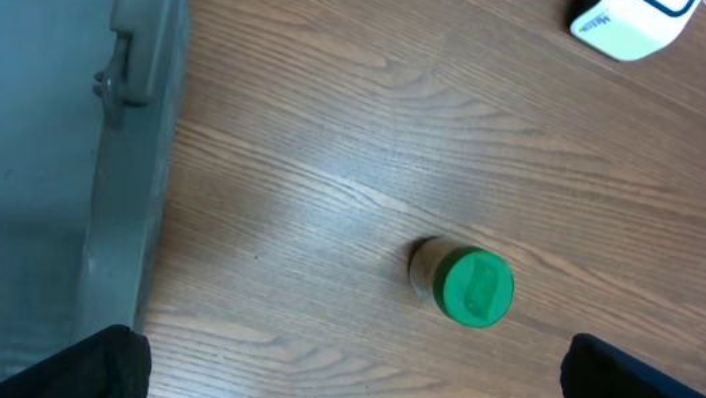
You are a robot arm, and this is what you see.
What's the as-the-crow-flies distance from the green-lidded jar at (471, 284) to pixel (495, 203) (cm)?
approx 12.6 cm

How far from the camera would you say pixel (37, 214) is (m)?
It's roughly 0.359 m from the lens.

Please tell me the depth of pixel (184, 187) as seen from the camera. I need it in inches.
Roughly 15.4 in.

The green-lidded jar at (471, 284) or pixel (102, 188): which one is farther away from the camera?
Looks like the green-lidded jar at (471, 284).

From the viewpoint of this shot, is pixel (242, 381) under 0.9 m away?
yes

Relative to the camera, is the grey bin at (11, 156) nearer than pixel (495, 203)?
yes

